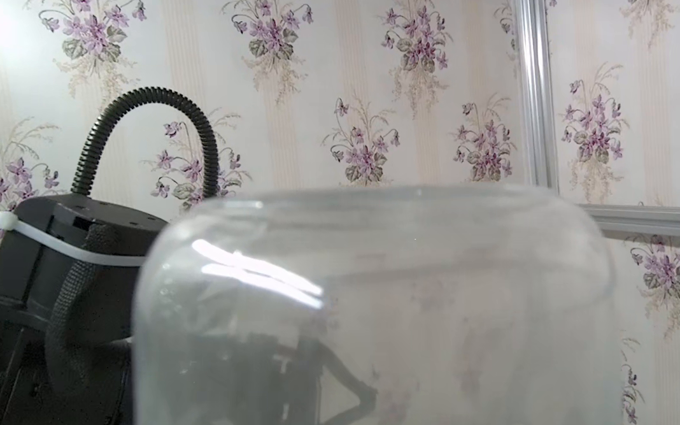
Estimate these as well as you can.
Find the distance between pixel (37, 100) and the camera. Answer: 56.1 centimeters.
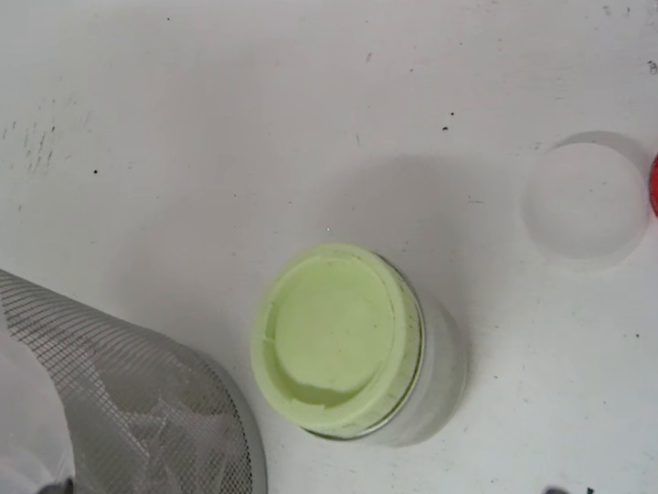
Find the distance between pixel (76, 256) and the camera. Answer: 52.2 centimeters.
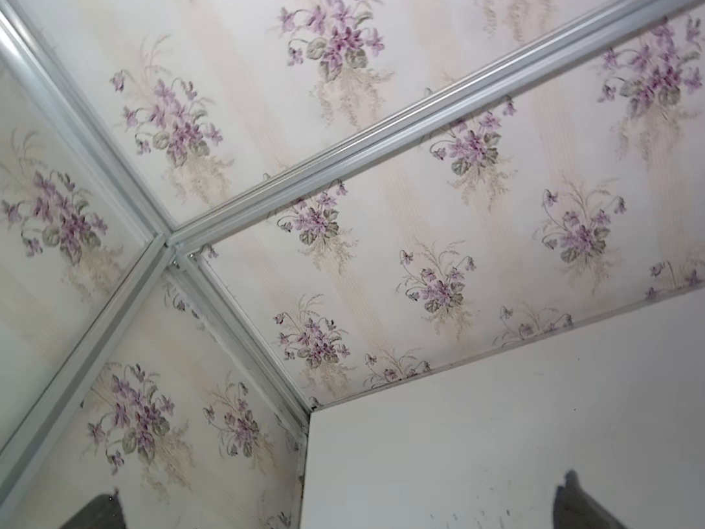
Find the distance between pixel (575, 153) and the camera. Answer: 57.5 centimeters.
